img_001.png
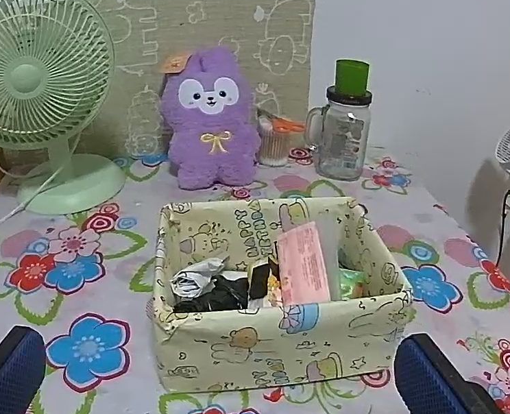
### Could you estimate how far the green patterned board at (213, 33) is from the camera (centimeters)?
64.5

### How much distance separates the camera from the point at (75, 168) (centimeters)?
62.0

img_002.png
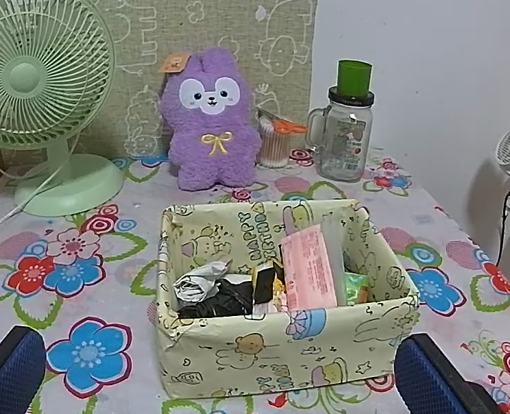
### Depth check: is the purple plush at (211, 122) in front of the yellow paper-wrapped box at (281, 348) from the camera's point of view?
no

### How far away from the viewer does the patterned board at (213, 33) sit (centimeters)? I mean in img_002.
63.9

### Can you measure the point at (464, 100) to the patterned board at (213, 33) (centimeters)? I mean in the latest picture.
53.6

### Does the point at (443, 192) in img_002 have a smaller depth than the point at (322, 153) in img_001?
no

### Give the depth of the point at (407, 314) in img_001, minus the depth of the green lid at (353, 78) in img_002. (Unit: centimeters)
-28.3

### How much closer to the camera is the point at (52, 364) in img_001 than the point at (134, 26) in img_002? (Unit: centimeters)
27.2

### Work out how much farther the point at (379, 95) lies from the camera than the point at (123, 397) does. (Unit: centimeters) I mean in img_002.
44.1

